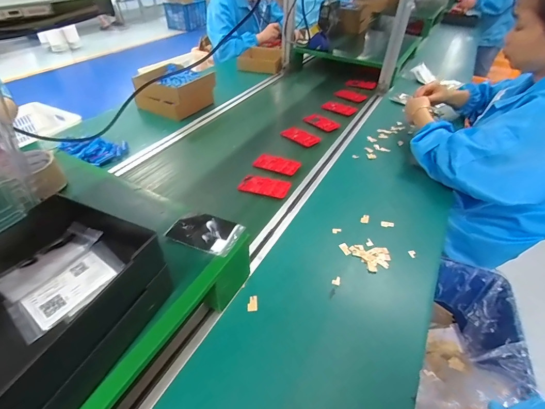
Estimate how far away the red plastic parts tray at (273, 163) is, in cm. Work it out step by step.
Edges: (256, 158), (298, 169)
True span ≈ 11.8 cm
Span in the image = √((298 - 256)² + (169 - 158)²) = 43 px
Focal length ≈ 300 px
Distance from the camera = focal length × true span / span in the image = 300 × 11.8 / 43 = 82.3 cm
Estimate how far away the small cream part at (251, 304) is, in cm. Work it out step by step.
Edges: (252, 295), (252, 312)
True span ≈ 2.8 cm
Span in the image = 312 - 295 = 17 px
Distance from the camera = focal length × true span / span in the image = 300 × 2.8 / 17 = 49.4 cm
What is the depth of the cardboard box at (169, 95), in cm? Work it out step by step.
Edges: (133, 84), (215, 84)
True span ≈ 28.6 cm
Span in the image = 215 - 133 = 82 px
Distance from the camera = focal length × true span / span in the image = 300 × 28.6 / 82 = 104.6 cm
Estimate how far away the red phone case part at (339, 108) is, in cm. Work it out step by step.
Edges: (324, 103), (354, 113)
True span ≈ 11.9 cm
Span in the image = √((354 - 324)² + (113 - 103)²) = 32 px
Distance from the camera = focal length × true span / span in the image = 300 × 11.9 / 32 = 111.6 cm
